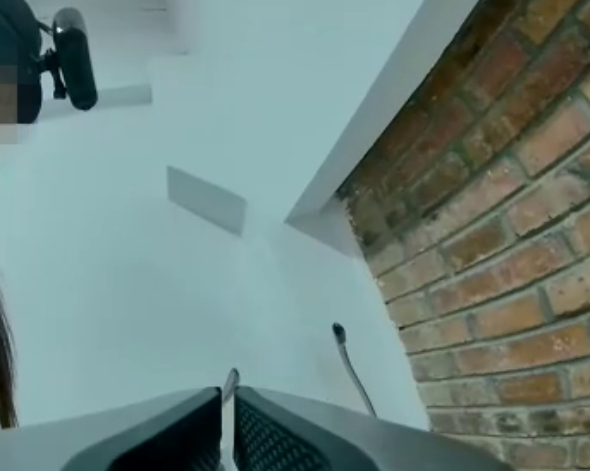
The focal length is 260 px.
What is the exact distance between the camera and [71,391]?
1.115 feet

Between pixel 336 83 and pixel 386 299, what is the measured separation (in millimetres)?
437

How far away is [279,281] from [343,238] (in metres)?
0.186

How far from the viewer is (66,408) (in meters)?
0.318

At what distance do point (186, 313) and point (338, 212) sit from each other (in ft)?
1.410

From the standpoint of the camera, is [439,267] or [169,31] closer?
[439,267]

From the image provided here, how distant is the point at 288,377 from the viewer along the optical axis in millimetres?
500

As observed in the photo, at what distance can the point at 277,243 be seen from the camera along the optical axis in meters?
0.577

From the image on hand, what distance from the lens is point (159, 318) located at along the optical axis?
490mm

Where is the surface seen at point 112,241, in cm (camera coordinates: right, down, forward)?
(-43.7, 0.7, 52.9)

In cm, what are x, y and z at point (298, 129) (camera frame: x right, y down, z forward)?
(1.0, -19.3, 46.9)

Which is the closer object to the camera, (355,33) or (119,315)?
(355,33)

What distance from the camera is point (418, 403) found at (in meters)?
0.490

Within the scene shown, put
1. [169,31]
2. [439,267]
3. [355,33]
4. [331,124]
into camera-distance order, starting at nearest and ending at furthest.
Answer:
[355,33] → [331,124] → [439,267] → [169,31]

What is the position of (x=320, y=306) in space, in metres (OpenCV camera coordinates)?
(0.057, 0.148, 0.537)

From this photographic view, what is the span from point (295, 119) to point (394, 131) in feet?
0.620

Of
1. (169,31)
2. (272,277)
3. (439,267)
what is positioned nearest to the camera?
(439,267)

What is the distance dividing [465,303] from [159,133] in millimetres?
871

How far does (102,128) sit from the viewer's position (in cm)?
67.5

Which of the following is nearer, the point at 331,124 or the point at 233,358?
the point at 331,124

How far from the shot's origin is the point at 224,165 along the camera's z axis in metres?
0.621

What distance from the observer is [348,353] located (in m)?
0.506

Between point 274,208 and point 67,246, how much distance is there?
0.519 metres
